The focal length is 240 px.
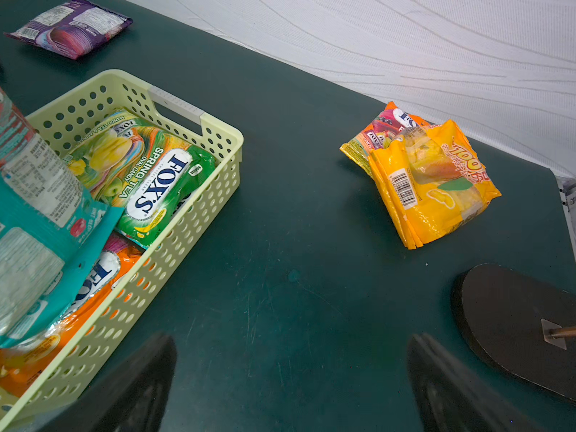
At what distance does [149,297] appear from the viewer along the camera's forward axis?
257 mm

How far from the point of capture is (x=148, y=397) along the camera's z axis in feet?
0.293

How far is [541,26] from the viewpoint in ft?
1.090

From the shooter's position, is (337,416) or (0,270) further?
(337,416)

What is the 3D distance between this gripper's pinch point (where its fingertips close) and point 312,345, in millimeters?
199

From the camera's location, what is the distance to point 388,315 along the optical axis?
301 mm

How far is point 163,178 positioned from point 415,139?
35.2cm

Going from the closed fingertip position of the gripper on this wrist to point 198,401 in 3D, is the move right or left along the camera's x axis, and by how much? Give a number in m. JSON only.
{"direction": "left", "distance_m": 0.086}

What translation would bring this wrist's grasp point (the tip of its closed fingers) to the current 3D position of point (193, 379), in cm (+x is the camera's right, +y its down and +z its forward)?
(-9.5, 10.3, 14.7)

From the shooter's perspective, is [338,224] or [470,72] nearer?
[338,224]

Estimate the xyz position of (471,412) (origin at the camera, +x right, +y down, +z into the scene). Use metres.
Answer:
(0.048, 0.048, 0.064)

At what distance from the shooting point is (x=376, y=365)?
0.273 metres

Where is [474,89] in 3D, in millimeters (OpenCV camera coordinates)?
(322, -204, 417)

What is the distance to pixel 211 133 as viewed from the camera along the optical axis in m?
0.302

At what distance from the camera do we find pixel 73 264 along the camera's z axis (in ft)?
0.765

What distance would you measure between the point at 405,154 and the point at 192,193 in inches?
11.23

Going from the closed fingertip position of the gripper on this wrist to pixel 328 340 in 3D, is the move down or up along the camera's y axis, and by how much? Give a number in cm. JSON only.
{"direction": "down", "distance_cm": 8.3}

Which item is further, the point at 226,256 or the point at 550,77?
the point at 550,77

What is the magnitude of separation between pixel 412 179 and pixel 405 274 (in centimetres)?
12.0

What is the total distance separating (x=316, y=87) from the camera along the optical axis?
0.502 meters

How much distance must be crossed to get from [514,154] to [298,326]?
1.685 ft

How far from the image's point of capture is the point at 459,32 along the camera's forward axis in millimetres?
374

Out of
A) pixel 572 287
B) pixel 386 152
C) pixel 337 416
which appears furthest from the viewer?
pixel 572 287

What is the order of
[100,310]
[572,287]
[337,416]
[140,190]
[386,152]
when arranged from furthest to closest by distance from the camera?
[572,287] → [386,152] → [140,190] → [337,416] → [100,310]

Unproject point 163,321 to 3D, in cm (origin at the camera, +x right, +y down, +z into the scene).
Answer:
(-13.4, 10.6, 26.3)

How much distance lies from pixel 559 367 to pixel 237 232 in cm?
40.4

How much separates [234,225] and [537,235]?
0.482m
